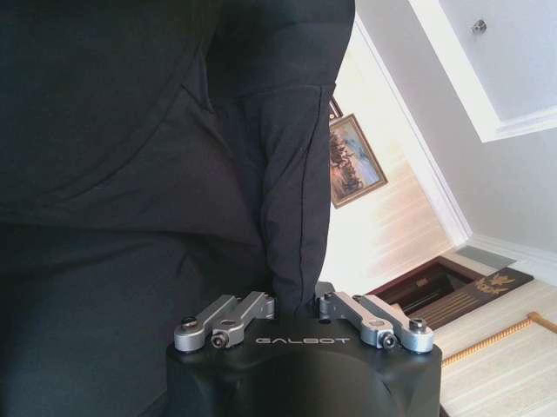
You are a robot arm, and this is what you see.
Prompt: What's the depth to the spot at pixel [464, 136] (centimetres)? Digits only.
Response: 279.6

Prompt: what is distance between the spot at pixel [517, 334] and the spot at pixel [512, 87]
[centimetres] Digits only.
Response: 157.2

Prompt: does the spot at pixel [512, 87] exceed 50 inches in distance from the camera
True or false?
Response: true

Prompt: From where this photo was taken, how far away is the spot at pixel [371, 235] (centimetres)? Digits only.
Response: 366.3

